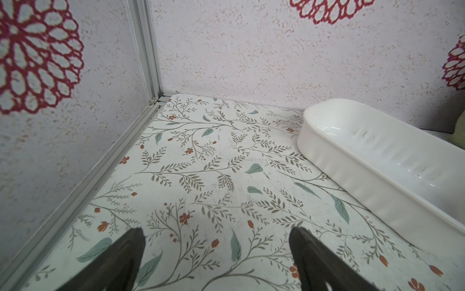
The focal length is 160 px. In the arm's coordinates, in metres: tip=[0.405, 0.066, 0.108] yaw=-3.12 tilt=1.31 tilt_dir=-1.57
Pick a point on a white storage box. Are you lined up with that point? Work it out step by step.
White storage box: pixel (396, 167)
Going straight down, the gripper lands at: (215, 278)
Gap right in the image ~ 0.322 m
Gap up in the image ~ 0.153 m
Image right, in the arm's axes = (cos(yaw), sin(yaw)) = (cos(-3.12), sin(-3.12)) = (-1.000, -0.022)
Image up, in the arm's axes = (-sin(yaw), cos(yaw)) = (0.022, -1.000)
Move = gap right * image right + gap up * image up = 0.322 * (-1.000, -0.022) + 0.153 * (0.022, -1.000) = (-0.319, -0.160) m
New position = tip + move = (0.405, 0.066) + (-0.319, -0.160) = (0.086, -0.094) m
Distance to move = sqrt((-0.319)**2 + (-0.160)**2) = 0.357 m
Lined up (within 0.02 m)? 0.357 >= 0.02, so no
